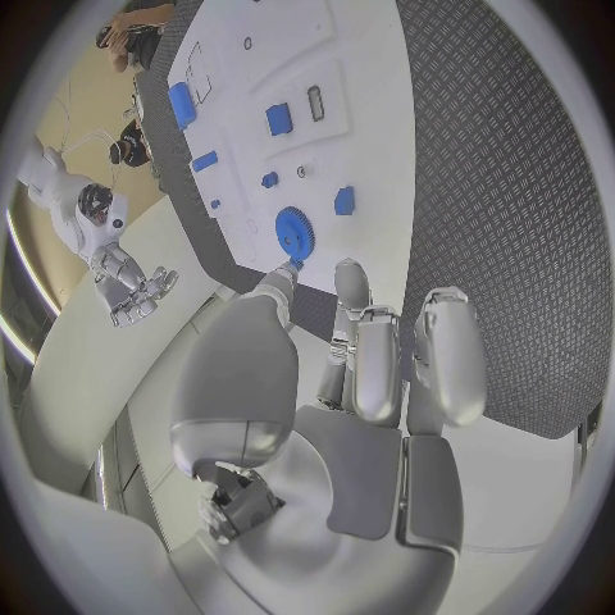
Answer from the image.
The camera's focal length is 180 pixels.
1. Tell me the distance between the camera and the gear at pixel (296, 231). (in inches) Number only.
8.3
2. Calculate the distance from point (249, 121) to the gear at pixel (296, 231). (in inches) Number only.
5.0
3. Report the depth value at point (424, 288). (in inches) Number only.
6.4
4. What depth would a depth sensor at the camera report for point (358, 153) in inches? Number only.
4.8
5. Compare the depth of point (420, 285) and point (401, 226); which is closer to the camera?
point (401, 226)
